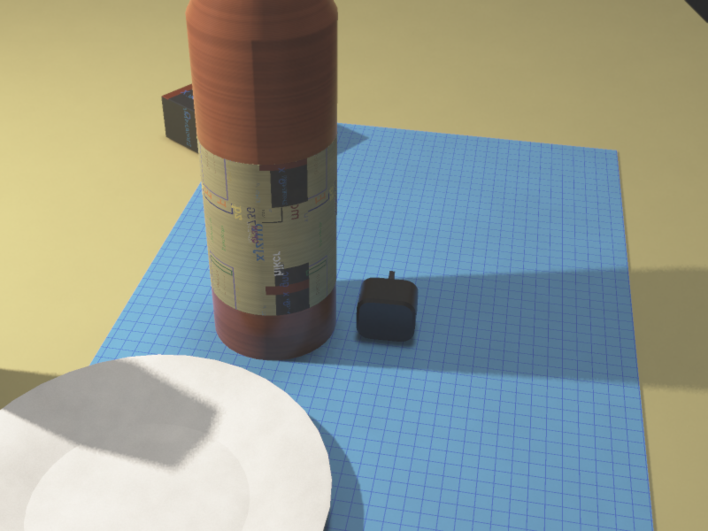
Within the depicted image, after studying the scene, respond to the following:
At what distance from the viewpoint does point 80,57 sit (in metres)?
1.046

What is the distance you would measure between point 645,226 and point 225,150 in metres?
0.402

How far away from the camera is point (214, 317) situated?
0.659 metres

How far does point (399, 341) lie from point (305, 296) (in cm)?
8.2

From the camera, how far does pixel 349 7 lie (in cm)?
118.3

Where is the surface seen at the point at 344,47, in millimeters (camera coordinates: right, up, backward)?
(-11, 253, -1081)

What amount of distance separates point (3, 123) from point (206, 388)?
462mm

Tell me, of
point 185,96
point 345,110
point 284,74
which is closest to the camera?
point 284,74

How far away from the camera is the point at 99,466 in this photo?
21.95 inches

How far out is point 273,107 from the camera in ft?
1.736

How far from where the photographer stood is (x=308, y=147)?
554mm

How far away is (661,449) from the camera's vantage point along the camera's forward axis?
58.4 centimetres

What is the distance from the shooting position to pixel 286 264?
59.5 cm

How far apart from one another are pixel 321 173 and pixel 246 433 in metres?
0.167

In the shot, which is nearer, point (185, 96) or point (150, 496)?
point (150, 496)

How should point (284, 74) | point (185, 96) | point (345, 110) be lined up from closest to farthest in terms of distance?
point (284, 74)
point (185, 96)
point (345, 110)

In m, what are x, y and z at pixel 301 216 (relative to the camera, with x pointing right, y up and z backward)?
(-0.033, 0.031, -0.579)

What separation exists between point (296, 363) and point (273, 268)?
8.0 cm

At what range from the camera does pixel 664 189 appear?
2.743 feet

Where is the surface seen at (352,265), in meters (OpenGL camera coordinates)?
(-0.001, 0.000, -0.733)

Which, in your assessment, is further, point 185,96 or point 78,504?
point 185,96

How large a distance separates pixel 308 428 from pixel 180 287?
19.5 cm
